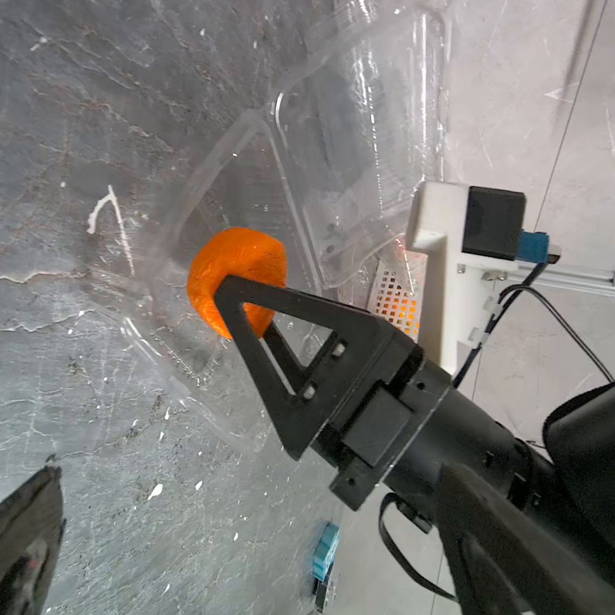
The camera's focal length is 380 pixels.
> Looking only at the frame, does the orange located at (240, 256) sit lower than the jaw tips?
no
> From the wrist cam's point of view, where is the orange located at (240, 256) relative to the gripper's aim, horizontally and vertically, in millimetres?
6 left, 10 up
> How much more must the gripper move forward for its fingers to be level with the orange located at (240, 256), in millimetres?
113
